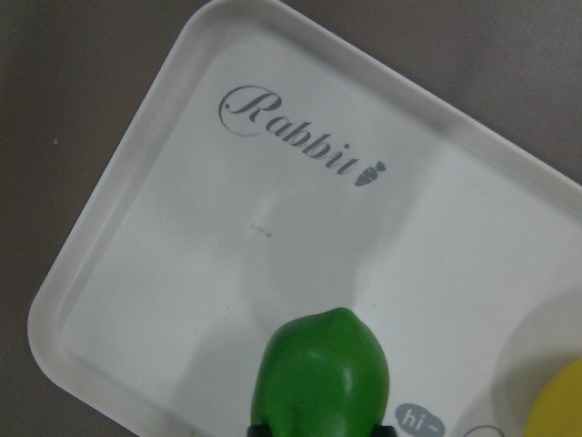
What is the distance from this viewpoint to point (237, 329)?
0.732 ft

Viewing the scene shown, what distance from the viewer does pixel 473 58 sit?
20.5 centimetres

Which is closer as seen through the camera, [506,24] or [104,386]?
[506,24]

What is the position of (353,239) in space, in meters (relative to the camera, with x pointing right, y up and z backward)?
(0.032, -0.010, -0.216)

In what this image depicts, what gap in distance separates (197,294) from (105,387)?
0.073m

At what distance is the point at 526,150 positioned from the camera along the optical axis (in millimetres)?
208

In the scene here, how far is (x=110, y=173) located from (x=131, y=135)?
0.022m

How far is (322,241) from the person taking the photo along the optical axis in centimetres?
21.7

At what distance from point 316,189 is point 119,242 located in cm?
10.7

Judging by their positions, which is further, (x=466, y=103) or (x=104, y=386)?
(x=104, y=386)

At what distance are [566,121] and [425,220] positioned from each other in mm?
83

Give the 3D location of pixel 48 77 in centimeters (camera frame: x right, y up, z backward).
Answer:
(-12.5, 7.4, -21.7)

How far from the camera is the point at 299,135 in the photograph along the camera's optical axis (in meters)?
0.212

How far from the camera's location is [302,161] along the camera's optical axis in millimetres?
214

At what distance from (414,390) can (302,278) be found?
0.272 ft

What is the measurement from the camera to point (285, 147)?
0.213 metres

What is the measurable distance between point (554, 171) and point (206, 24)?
179 millimetres

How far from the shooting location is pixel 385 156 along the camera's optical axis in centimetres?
21.1

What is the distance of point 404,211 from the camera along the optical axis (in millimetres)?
213

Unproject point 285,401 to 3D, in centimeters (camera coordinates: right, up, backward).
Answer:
(-0.2, -6.2, -14.6)

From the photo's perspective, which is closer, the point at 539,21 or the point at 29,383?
the point at 539,21
